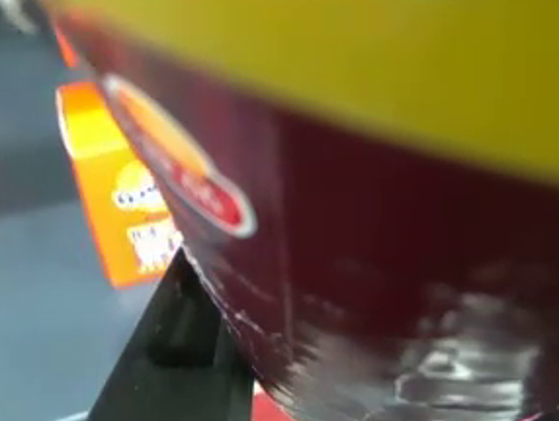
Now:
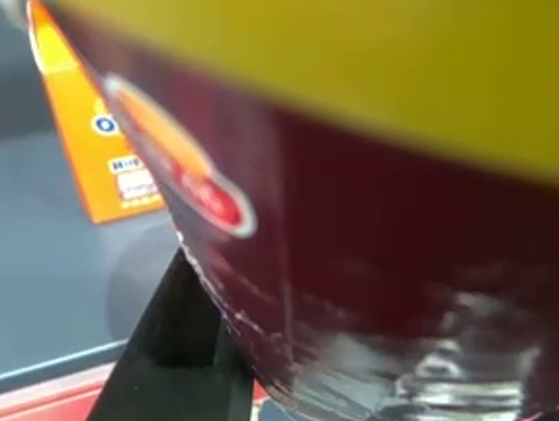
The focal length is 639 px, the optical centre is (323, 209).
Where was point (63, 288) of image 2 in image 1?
[84, 348]
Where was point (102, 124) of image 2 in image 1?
[123, 197]
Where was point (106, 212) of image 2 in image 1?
[125, 276]
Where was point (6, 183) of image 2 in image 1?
[33, 249]
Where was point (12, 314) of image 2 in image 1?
[37, 373]
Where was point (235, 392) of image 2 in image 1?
on the gripper
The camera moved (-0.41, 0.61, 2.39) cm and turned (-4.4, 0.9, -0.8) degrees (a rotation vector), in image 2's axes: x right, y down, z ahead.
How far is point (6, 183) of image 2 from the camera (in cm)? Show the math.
Match in image 1: (33, 249)
Lens distortion: small
Without the rotation = (33, 249) rotated by (4.4, -0.9, 0.8) degrees = (21, 196)
Shift in x = 21 - 6 = 15 px
Pixels from centre = 21 - 323 = -302 px
Depth = (focal length * move right - pixels from centre * move ahead) / shift = (639 * (-0.41) - (-302) * 2.39) / 15 = (-261.99 - (-721.78)) / 15 = 459.79 / 15 = 30.7 cm
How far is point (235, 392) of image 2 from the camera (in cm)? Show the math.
Match in image 1: it moves with the camera, so can't triangulate
Depth ~ 8.2 cm
